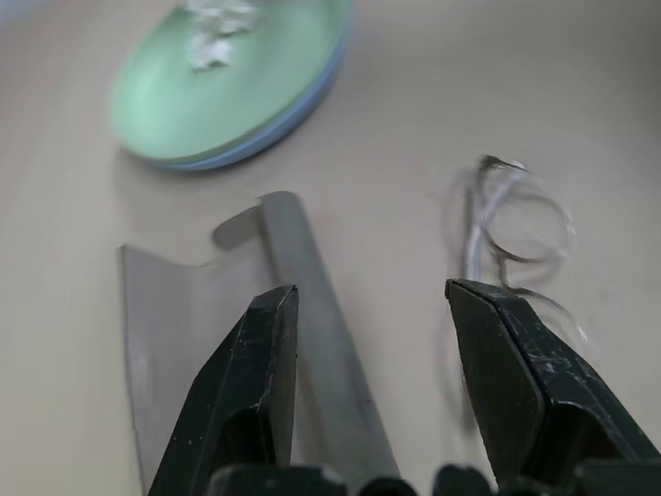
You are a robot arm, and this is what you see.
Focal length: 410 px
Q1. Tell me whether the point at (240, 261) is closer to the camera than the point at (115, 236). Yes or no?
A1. yes

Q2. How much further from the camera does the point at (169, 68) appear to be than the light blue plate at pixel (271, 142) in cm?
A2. ~6.4 cm

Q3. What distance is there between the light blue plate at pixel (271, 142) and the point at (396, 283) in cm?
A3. ~11.1 cm

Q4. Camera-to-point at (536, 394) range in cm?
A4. ~6.3 cm

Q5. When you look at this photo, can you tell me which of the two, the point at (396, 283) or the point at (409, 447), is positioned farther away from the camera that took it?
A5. the point at (396, 283)

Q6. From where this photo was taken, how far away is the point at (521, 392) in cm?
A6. ~6.7 cm

